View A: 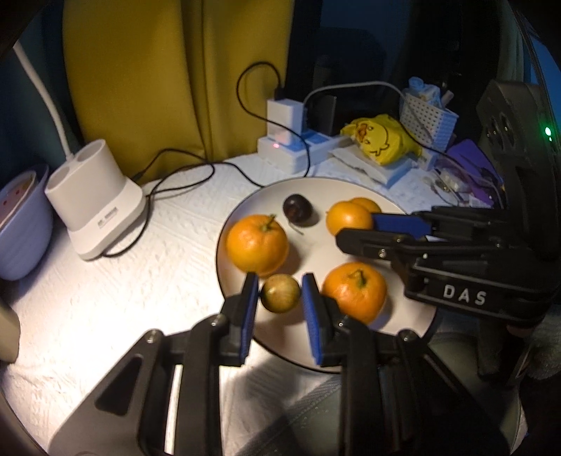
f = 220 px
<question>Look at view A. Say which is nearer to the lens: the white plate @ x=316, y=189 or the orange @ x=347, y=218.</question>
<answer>The orange.</answer>
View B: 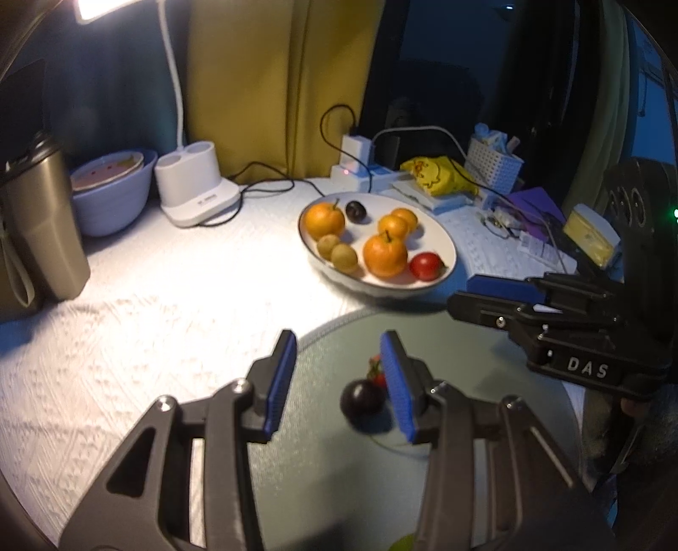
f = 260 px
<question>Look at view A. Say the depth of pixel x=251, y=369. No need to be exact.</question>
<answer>4 inches.</answer>
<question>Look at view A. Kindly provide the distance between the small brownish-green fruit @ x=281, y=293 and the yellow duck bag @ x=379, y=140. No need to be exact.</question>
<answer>10 inches.</answer>
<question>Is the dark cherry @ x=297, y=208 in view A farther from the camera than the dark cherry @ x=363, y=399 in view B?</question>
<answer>Yes.</answer>
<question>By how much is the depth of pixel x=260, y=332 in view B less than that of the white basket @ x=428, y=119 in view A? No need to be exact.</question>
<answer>4 inches.</answer>
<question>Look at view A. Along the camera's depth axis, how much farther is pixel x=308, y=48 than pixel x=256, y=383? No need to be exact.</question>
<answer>6 inches.</answer>
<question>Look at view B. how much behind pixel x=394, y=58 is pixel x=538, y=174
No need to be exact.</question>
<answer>16 inches.</answer>
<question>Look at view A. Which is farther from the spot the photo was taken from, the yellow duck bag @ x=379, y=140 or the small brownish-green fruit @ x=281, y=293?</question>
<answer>The yellow duck bag.</answer>
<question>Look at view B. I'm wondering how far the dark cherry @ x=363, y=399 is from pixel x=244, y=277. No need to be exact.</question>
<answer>6 inches.</answer>
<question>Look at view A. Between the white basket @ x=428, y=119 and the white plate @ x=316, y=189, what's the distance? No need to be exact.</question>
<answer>12 inches.</answer>
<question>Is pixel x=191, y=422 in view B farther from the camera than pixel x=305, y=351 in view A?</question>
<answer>No.</answer>
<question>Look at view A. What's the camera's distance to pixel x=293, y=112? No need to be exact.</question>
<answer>9 inches.</answer>
